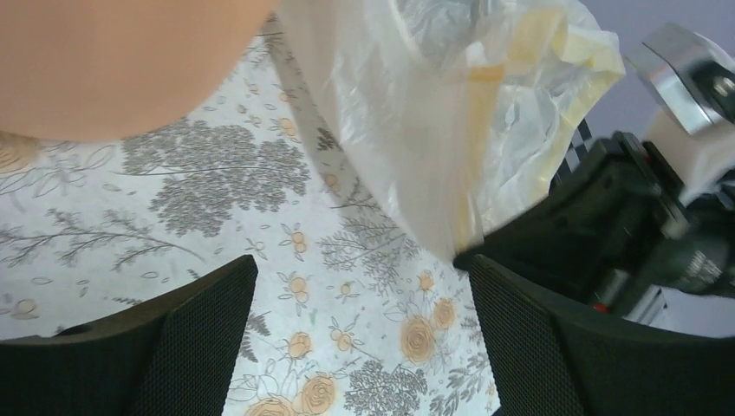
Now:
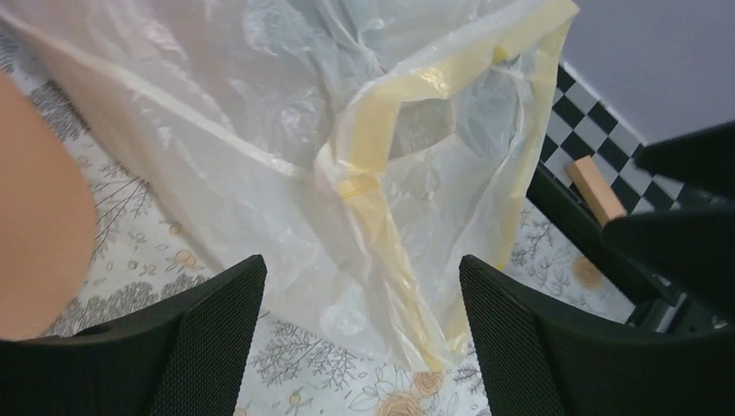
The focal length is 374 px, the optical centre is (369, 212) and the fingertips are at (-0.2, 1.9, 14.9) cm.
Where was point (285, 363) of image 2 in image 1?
[345, 255]
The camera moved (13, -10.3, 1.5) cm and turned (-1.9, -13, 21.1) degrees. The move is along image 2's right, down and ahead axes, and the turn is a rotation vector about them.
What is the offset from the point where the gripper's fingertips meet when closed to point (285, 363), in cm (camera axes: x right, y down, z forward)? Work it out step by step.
Same point in image 1: (345, 255)
Lens distortion: small
Corrected for the turn = (345, 255) rotated by (1.9, 13, -21.1) degrees = (444, 233)
Parallax in x = 444 - 285 = 159 px
Pixels from centre = 444 - 369 = 75 px
Depth = (focal length * move right - pixels from centre * move ahead) / parallax = (374 * 13 - 75 * 1.5) / 159 = (4862 - 112.5) / 159 = 4749.5 / 159 = 29.9 cm
Right of the camera = (x - centre x) * depth / focal length = (285 - 369) * 29.9 / 374 = -6.7 cm
Down from the camera = (y - centre y) * depth / focal length = (363 - 212) * 29.9 / 374 = 12.1 cm
From the fingertips = (right, down, depth) - fingertips = (-6.7, 12.1, 29.9) - (-0.2, 1.9, 14.9) = (-6.5, 10.2, 15.0) cm
Between the fingers? no
